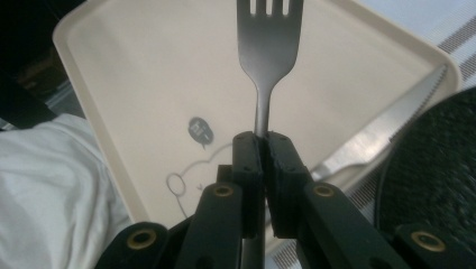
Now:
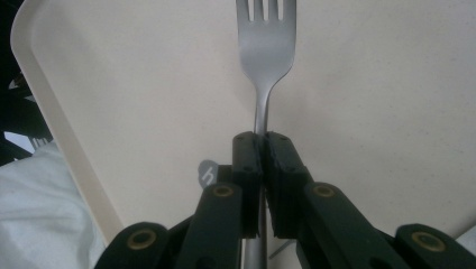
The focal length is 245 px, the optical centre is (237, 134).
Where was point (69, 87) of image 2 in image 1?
[95, 69]
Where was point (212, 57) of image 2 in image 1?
[207, 57]
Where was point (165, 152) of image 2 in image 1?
[166, 112]
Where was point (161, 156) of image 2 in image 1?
[162, 114]
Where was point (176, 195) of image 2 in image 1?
[170, 138]
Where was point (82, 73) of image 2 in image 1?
[109, 61]
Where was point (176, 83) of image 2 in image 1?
[181, 70]
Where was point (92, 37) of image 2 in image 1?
[122, 39]
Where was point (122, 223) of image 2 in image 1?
[123, 160]
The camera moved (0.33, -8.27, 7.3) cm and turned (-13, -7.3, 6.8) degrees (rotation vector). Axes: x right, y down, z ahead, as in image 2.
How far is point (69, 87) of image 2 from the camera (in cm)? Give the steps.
Same point in image 1: (95, 69)
Lens distortion: small
Without the rotation = (95, 69) rotated by (13, 7.3, -6.8) degrees = (115, 28)
Parallax in y = 28 - 87 = -59 px
Pixels from centre = 28 - 134 = -106 px
Depth = (focal length * move down - pixels from centre * move ahead) / parallax = (245 * (-8.27) - (-106) * 7.3) / (-59) = (-2026.15 - (-773.8)) / (-59) = -1252.35 / (-59) = 21.2 cm
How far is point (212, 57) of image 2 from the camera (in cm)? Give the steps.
Same point in image 1: (207, 57)
Lens distortion: small
Without the rotation = (207, 57) rotated by (13, 7.3, -6.8) degrees = (224, -6)
Parallax in y = -6 - 57 = -63 px
Pixels from centre = -6 - 134 = -140 px
Depth = (focal length * move down - pixels from centre * move ahead) / parallax = (245 * (-8.27) - (-140) * 7.3) / (-63) = (-2026.15 - (-1022)) / (-63) = -1004.15 / (-63) = 15.9 cm
